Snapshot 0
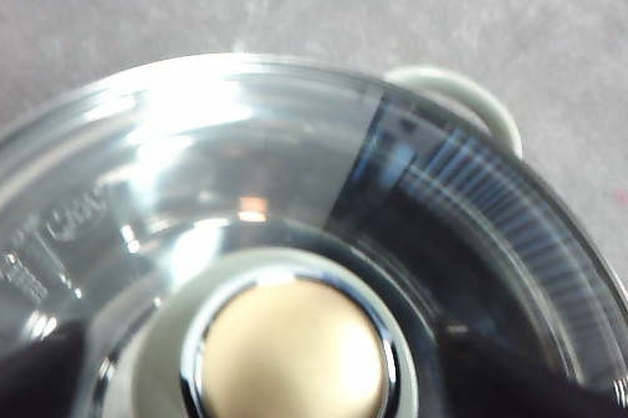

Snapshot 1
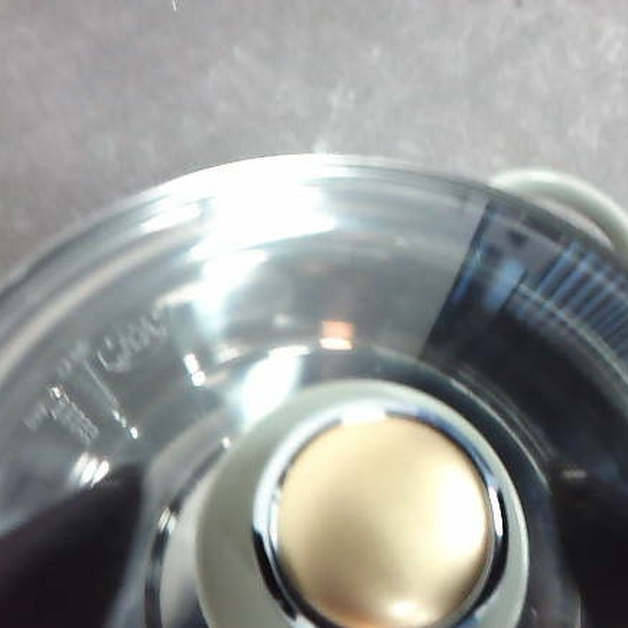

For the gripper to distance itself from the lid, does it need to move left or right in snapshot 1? Right.
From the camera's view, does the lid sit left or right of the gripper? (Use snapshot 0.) Left.
